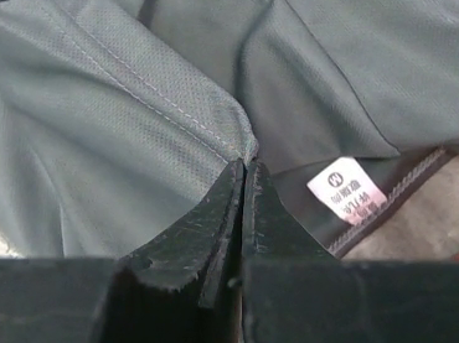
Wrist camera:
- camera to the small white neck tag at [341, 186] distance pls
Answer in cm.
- Depth: 22.4 centimetres.
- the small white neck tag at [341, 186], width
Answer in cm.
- It's about 2.9 centimetres across.
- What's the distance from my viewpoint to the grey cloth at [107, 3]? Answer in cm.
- Somewhere near 18.9 centimetres.
